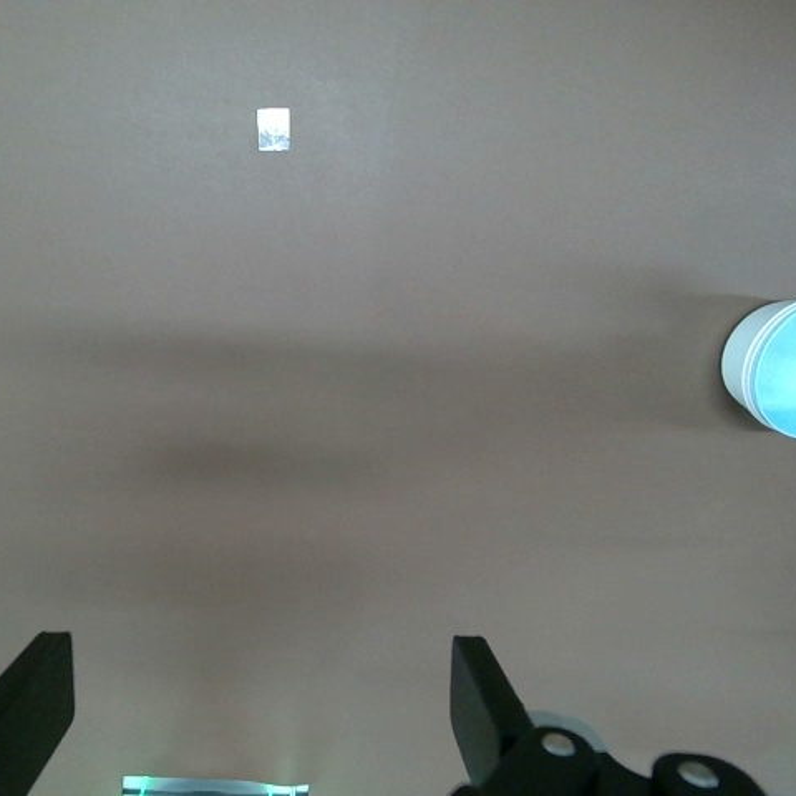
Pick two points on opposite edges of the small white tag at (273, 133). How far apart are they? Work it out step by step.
Physical size ≈ 3.2 cm
Edge pixels: (273, 108), (273, 151)
Size in the image = 151 - 108 = 43 px
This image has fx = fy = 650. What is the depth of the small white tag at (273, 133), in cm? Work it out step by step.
Distance from the camera = focal length × physical size / size in the image = 650 × 3.2 / 43 = 48.4 cm
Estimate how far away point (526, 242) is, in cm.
53.3
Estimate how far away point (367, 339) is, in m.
0.55
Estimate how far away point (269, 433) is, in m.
0.57
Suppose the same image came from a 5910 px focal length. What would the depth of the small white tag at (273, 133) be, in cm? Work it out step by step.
Distance from the camera = focal length × physical size / size in the image = 5910 × 3.2 / 43 = 439.8 cm
